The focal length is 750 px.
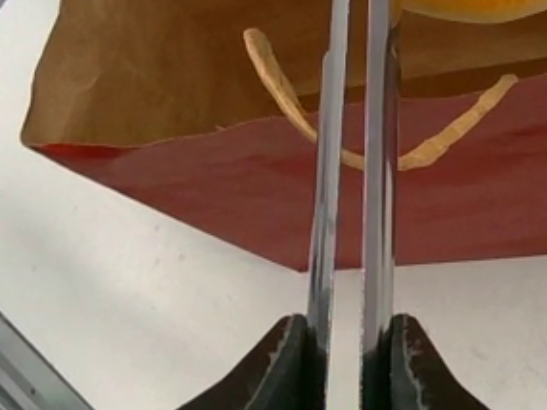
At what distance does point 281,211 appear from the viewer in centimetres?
38.6

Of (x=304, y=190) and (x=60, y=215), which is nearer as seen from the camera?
(x=304, y=190)

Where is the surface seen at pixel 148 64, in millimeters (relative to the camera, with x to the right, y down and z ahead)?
(-58, -67, 374)

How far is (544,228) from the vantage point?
1.313ft

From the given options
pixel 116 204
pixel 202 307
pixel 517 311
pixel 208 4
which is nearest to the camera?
pixel 208 4

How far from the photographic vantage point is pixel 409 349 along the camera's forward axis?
11.7 centimetres

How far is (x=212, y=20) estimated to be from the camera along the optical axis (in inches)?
16.40

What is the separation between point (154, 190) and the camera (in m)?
0.354

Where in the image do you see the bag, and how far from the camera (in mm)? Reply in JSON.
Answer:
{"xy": [532, 138], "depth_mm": 277}

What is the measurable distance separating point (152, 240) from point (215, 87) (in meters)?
0.213

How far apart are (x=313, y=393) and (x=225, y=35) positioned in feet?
1.074

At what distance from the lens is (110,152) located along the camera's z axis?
309mm

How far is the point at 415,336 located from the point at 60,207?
57.4 cm

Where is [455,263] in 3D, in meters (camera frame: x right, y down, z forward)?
(0.123, 0.039, 0.496)

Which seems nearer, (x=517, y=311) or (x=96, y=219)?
(x=517, y=311)

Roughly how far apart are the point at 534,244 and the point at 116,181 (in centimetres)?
24.4

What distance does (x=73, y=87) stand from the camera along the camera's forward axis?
12.88 inches

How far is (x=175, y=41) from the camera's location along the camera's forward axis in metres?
0.397
